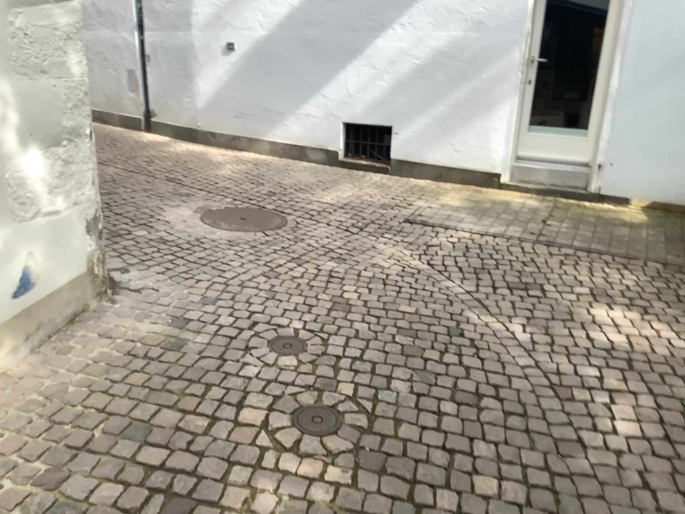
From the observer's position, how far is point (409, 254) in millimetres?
4297

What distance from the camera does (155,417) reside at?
2223mm

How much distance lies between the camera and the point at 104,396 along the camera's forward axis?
7.64ft

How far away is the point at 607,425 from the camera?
238 centimetres

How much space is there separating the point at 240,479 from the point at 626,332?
235cm

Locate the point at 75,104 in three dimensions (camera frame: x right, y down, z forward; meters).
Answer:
(-1.24, -0.72, 2.69)

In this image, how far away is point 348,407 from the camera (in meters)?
2.37

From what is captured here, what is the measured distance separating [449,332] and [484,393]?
61cm

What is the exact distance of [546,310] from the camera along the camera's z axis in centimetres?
344

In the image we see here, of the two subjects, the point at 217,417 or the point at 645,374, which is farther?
the point at 645,374

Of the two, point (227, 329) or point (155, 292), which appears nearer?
point (227, 329)

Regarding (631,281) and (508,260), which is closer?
(631,281)

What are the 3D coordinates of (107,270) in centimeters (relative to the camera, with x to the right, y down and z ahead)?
(-140, 8, 347)

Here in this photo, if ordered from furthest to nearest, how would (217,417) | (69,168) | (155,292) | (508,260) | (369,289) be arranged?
1. (508,260)
2. (369,289)
3. (155,292)
4. (69,168)
5. (217,417)

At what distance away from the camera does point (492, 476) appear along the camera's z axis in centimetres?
204

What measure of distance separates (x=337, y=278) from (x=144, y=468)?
78.9 inches

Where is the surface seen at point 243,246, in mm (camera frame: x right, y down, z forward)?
(-691, -82, 4203)

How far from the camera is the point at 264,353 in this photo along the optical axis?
2744mm

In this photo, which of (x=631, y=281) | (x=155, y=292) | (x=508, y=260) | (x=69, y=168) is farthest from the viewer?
(x=508, y=260)

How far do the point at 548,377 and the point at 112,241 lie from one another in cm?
299

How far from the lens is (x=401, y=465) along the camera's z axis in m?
2.05

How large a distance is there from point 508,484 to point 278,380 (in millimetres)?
1046

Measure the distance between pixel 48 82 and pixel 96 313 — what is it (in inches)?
46.0
